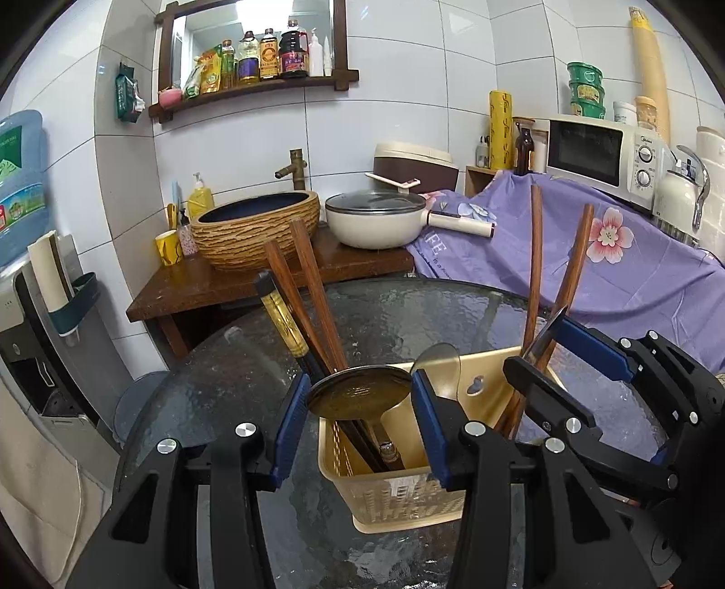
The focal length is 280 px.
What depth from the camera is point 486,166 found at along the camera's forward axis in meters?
1.029

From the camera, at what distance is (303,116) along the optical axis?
835mm

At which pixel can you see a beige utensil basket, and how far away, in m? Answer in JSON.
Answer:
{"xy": [399, 494], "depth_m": 0.121}

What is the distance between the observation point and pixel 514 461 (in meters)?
0.064

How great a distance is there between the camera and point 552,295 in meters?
0.563

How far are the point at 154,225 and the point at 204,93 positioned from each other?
491 millimetres

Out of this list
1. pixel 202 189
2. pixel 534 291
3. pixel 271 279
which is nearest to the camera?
pixel 271 279

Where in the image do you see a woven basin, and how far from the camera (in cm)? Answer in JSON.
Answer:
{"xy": [258, 229], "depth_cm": 60.0}

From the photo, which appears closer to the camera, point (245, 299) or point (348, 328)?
point (348, 328)

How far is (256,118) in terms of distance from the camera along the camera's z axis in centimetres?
78.8

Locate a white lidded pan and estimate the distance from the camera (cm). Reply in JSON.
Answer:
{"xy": [376, 220], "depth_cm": 65.5}

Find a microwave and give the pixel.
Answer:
(603, 154)

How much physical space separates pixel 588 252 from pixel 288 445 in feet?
2.757

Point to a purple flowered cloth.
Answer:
[612,263]

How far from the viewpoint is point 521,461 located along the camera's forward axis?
63mm

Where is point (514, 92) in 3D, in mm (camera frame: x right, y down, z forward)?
(679, -944, 821)

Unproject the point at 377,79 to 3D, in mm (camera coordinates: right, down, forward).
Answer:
(58, -872, 816)

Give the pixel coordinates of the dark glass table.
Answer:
[390,313]

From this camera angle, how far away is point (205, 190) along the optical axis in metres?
0.816

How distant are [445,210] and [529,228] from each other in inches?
11.52

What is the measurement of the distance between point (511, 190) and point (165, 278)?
1.200 metres

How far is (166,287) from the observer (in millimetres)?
641

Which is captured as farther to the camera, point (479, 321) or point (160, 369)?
point (160, 369)
